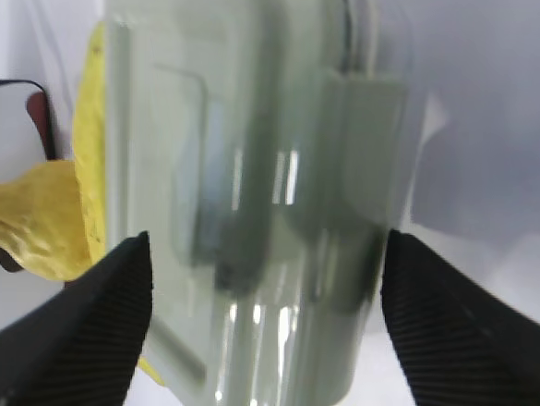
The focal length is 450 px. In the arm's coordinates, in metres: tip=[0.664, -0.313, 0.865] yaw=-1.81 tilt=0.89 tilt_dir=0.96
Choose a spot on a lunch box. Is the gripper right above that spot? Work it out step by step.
Lunch box: pixel (248, 193)
Where the gripper would land: (265, 262)
Gap right in the picture: about 0.008 m, after correcting for the viewing angle (in raw pixels, the point is left of the landing spot)
Gap up in the picture: about 0.022 m
Picture right, in the arm's axes = (cos(yaw), sin(yaw)) = (cos(-1.81), sin(-1.81)) = (-0.237, -0.972)
Picture up, in the arm's axes = (-sin(yaw), cos(yaw)) = (0.972, -0.237)
Move = gap right * picture right + gap up * picture up = 0.008 * (-0.237, -0.972) + 0.022 * (0.972, -0.237) = (0.019, -0.013) m
Target = tip + move = (0.664, -0.313) + (0.019, -0.013) = (0.683, -0.326) m
Distance to move = sqrt(0.019^2 + (-0.013)^2) = 0.023 m
Lined up (within 0.02 m)? 0.023 >= 0.02, so no
